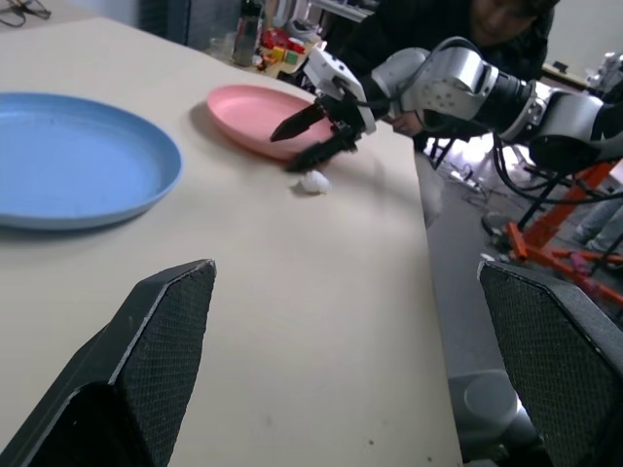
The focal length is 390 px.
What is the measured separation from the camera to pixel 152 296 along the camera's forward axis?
7.2 centimetres

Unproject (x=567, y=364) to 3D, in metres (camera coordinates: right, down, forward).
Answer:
(0.046, 0.023, 0.068)

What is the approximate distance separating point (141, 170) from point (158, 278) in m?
0.29

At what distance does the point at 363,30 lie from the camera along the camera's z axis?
94.5 centimetres

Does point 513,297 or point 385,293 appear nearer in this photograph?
point 513,297

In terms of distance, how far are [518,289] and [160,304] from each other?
2.97 inches

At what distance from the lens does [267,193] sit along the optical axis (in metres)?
0.39

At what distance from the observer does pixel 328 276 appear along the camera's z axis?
0.32 metres

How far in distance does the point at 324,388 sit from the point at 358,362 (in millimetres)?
36

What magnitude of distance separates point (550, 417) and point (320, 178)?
0.36 m

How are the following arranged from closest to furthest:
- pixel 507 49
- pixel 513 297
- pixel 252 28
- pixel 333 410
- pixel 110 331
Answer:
pixel 110 331, pixel 513 297, pixel 333 410, pixel 507 49, pixel 252 28

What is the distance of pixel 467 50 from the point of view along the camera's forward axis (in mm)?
383

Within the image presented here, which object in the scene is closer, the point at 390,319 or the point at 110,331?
the point at 110,331

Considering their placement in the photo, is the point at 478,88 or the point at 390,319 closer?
the point at 390,319

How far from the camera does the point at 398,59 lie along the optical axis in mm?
424

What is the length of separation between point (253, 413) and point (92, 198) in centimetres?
20.4

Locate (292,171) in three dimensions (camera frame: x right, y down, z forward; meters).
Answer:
(-0.022, -0.074, 0.442)

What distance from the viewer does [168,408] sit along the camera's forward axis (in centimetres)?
7.2

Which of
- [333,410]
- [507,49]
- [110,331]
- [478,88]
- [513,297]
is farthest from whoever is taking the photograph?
[507,49]

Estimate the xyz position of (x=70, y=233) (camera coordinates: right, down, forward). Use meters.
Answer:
(-0.168, -0.001, 0.264)

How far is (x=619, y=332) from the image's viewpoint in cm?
6.5

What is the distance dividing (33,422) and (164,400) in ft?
0.07

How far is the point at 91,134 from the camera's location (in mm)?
355
